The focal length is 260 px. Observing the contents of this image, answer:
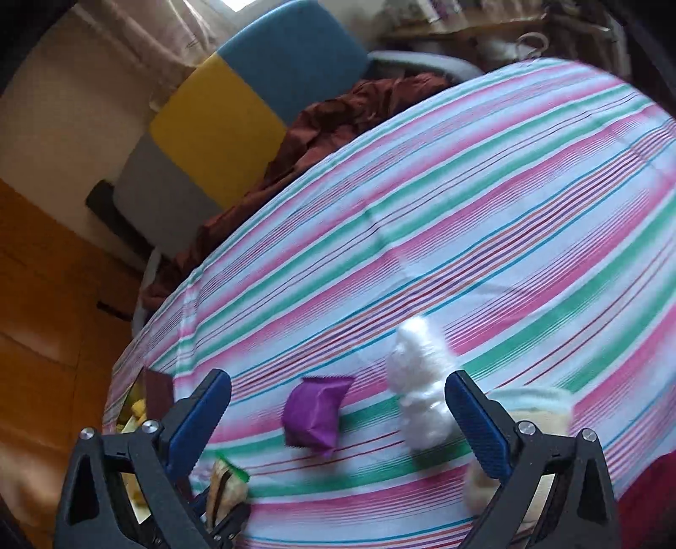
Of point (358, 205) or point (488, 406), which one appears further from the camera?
point (358, 205)

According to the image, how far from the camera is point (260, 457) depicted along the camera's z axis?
0.202 metres

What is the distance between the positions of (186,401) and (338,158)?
359 millimetres

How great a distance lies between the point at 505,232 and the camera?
17.2 centimetres

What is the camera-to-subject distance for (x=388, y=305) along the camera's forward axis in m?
0.205

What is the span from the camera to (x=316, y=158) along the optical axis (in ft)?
1.340

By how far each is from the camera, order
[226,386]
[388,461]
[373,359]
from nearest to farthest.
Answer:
[226,386], [388,461], [373,359]

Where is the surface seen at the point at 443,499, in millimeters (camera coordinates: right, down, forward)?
(68, 129, 116)

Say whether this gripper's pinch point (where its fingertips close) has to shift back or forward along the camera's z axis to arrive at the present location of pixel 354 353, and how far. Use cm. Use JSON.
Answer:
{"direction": "forward", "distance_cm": 7.4}

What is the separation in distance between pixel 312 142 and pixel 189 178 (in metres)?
0.597

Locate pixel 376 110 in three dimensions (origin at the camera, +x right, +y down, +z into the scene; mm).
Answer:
(87, -403, 454)

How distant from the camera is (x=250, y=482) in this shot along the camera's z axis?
0.194 m

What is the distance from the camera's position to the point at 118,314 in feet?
3.409

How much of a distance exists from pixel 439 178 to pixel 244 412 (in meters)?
0.310

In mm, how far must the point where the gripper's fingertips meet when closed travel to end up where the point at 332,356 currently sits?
85

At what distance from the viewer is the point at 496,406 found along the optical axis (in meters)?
0.075

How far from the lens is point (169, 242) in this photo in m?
0.933

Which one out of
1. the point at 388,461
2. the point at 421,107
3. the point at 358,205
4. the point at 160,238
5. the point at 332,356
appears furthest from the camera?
the point at 160,238

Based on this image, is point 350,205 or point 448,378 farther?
point 350,205

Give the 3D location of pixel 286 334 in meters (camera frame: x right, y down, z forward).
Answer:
(-0.049, 0.038, 0.251)

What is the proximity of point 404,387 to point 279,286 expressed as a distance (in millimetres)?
191

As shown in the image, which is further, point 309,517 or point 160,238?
point 160,238

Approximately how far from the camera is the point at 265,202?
41.0cm

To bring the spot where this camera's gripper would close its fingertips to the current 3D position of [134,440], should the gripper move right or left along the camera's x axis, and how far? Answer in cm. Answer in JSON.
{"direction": "left", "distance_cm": 6.3}

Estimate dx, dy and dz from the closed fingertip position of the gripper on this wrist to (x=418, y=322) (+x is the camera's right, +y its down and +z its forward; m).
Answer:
(0.047, -0.021, 0.016)

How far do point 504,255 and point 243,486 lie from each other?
287 mm

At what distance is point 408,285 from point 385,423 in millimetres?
107
